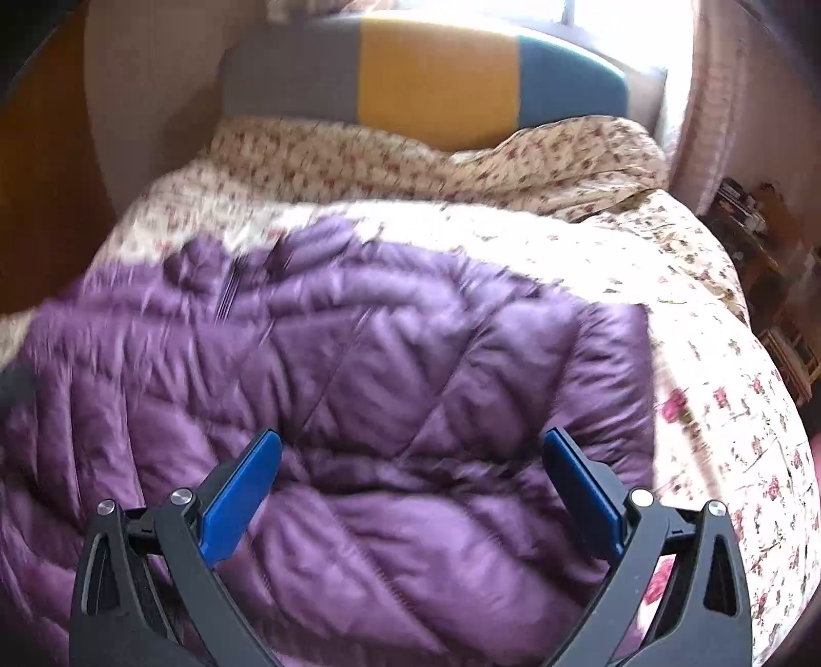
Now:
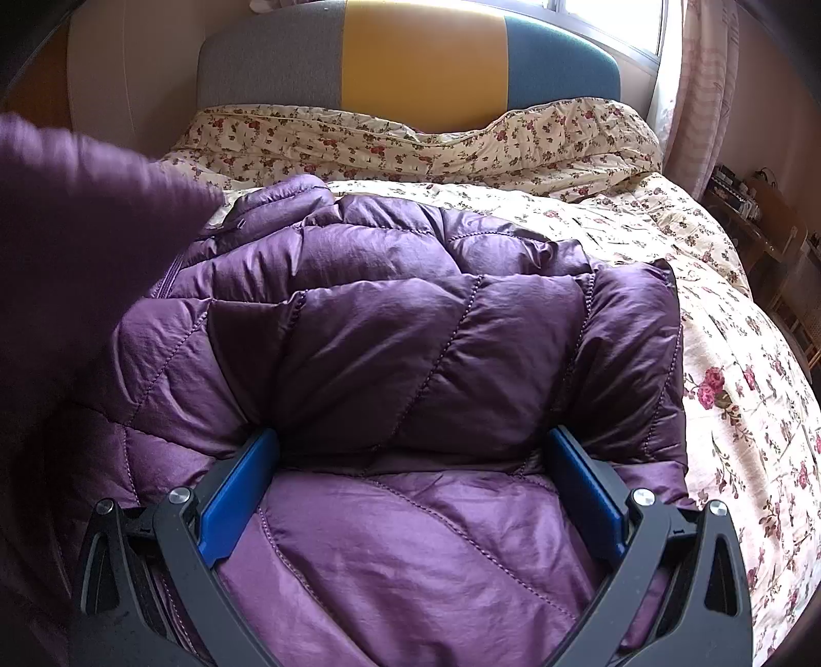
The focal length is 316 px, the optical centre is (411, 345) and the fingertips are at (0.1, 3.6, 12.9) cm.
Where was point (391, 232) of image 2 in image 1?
[411, 277]
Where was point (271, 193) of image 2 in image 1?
[310, 233]
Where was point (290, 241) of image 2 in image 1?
[333, 280]
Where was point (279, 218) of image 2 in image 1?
[319, 256]
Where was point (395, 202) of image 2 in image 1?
[413, 251]
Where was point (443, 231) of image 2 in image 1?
[451, 277]
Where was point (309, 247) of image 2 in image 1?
[348, 286]
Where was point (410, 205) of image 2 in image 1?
[425, 253]
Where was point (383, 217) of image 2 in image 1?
[403, 264]
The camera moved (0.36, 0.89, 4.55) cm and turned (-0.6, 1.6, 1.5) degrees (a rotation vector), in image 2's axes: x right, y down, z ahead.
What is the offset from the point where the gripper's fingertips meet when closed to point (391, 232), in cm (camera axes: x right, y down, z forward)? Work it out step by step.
Match in image 1: (411, 277)
Lens distortion: small
Corrected for the turn = (411, 277) rotated by (0.6, -1.6, -1.5) degrees = (400, 274)
Parallax in y = 274 - 232 = 42 px
Pixels from centre = 274 - 345 = -71 px
Depth = (focal length * move down - pixels from centre * move ahead) / parallax = (316 * 0.89 - (-71) * 4.55) / 42 = (281.24 - (-323.05)) / 42 = 604.29 / 42 = 14.4 cm
Right of the camera ~ -1.0 cm
Down from the camera ~ -5.4 cm
From the fingertips = (right, down, depth) - fingertips = (-1.0, -5.4, 14.4) - (0.1, 3.6, 12.9) = (-1.1, -9.0, 1.5) cm
Between the fingers? no
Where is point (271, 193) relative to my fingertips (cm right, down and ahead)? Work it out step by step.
Match in image 1: (310, 233)
Lens distortion: too large to triangulate
Depth ~ 17.4 cm
Right of the camera ~ -9.1 cm
Down from the camera ~ -10.0 cm
From the fingertips = (right, down, depth) - fingertips = (-9.1, -10.0, 17.4) - (0.1, 3.6, 12.9) = (-9.2, -13.6, 4.5) cm
Between the fingers? no
